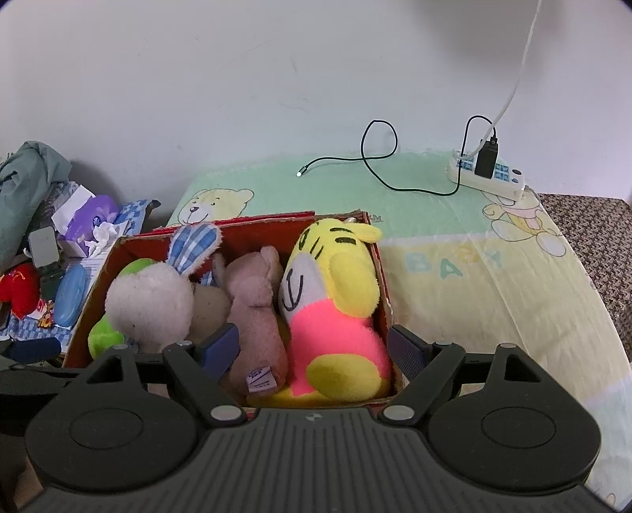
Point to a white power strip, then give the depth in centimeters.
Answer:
(505, 187), 48.2 centimeters

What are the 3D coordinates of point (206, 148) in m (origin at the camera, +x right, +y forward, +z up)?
(-0.255, 0.630, 0.257)

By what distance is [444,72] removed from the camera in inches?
19.51

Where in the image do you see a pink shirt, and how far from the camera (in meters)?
(329, 335), 0.202 meters

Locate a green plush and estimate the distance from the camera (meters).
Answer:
(104, 337), 0.217 meters

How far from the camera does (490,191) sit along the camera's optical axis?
1.657 ft

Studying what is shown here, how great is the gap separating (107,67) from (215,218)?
47.8cm

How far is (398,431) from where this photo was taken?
5.0 centimetres

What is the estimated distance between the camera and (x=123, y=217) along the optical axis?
1.921 ft

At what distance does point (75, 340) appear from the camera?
0.21 meters

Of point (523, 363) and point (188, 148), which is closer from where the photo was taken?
point (523, 363)

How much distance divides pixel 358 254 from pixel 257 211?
343mm

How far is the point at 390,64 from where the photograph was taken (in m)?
0.49

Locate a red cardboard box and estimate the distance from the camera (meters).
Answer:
[98,286], 0.254 meters

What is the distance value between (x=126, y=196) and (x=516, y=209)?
3.161 ft

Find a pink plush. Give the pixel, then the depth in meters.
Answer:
(257, 312), 0.230 meters

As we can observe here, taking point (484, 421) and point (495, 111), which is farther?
point (495, 111)

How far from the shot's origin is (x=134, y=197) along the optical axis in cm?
71.1

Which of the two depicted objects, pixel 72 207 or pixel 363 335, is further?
pixel 72 207

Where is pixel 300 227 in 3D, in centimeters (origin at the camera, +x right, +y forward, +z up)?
(-1.5, 29.7, 3.0)

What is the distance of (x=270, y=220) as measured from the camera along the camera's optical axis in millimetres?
294

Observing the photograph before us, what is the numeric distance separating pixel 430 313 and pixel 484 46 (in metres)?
0.58

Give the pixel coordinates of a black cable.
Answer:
(364, 158)
